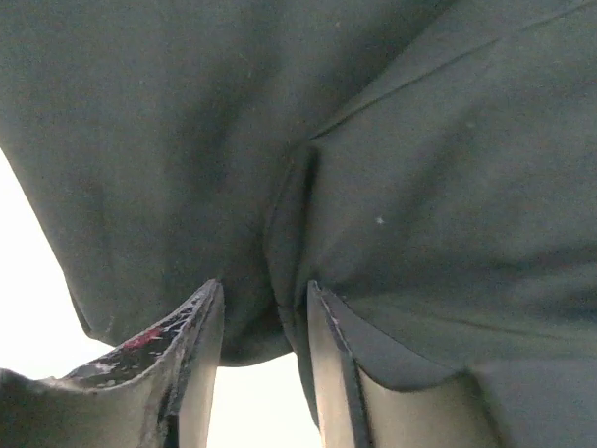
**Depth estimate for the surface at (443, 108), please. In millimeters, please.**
approx. 125 mm

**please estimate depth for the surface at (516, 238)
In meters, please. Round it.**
approx. 0.14 m

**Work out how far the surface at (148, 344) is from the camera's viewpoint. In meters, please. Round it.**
approx. 0.09 m

